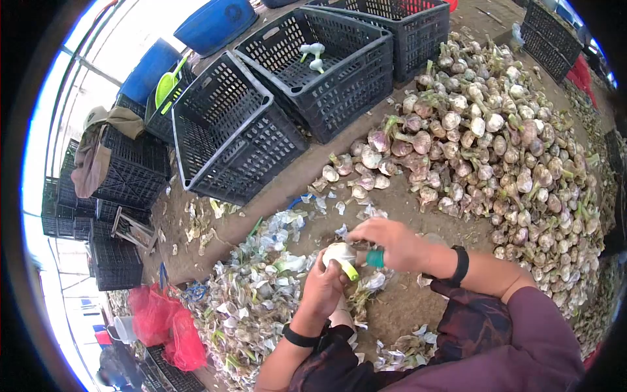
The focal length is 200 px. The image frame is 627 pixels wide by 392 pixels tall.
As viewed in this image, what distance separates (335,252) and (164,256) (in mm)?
852

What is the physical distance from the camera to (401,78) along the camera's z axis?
0.510 metres

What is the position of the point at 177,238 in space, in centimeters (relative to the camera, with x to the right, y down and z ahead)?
(-64.8, 15.9, 65.0)

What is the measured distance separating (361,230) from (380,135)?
0.346 metres

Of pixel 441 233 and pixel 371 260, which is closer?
pixel 371 260

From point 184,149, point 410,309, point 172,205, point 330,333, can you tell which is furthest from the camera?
point 172,205

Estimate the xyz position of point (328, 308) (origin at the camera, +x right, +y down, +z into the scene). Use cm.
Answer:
(-0.4, 18.6, 31.0)

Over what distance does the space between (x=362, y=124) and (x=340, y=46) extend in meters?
0.293

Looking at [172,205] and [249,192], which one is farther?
[172,205]

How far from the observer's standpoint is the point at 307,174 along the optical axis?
63.1 cm

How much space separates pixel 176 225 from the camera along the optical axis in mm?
664

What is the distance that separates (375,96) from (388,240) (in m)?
0.454

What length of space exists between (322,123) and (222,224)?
447 millimetres

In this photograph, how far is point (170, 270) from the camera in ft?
2.067

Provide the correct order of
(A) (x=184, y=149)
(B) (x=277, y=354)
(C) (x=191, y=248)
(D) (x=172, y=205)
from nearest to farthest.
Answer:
(B) (x=277, y=354) → (A) (x=184, y=149) → (C) (x=191, y=248) → (D) (x=172, y=205)

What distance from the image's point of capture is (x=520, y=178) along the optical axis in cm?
36.5

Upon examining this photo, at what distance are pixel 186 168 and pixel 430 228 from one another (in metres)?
0.720

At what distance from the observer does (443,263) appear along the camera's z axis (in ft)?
0.853

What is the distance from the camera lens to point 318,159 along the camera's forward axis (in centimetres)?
60.8

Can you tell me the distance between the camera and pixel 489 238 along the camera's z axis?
0.521 meters

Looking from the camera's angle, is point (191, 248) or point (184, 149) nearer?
point (184, 149)

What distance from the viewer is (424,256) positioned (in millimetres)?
270

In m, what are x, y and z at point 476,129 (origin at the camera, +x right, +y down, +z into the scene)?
(0.380, -0.186, 0.401)
